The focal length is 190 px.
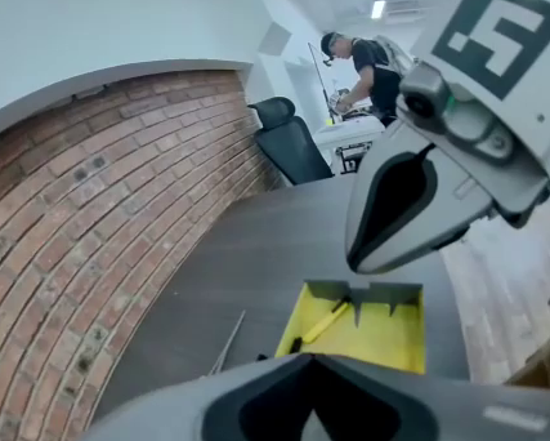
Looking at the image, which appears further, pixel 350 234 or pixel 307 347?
pixel 307 347

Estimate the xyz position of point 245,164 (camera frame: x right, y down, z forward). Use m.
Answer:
(-0.175, -0.331, 1.161)

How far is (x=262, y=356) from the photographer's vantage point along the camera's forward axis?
8.44 inches

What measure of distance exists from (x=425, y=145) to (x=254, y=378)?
161mm

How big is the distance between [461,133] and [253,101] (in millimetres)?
1445

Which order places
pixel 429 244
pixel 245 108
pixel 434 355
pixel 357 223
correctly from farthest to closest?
pixel 245 108 > pixel 434 355 > pixel 357 223 > pixel 429 244

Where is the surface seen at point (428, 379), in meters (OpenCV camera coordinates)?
(0.058, 0.059, 0.045)

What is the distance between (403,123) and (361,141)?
1408mm

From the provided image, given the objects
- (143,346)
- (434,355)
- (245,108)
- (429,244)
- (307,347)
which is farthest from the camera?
(245,108)

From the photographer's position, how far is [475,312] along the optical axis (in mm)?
630

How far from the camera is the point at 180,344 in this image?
0.38 m

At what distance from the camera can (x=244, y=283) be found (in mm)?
472

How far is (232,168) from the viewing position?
1064mm

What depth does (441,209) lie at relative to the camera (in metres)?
0.09

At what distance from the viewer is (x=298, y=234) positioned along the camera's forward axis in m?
0.55

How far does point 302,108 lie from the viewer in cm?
176.0

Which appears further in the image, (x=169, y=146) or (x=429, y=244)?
(x=169, y=146)

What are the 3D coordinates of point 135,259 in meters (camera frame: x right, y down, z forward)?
(-0.462, 0.111, 0.577)

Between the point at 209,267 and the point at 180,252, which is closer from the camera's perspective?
the point at 209,267

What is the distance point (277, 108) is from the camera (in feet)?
3.55

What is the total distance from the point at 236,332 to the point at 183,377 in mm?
152

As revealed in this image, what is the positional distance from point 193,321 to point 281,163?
841mm

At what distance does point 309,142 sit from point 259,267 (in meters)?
1.02
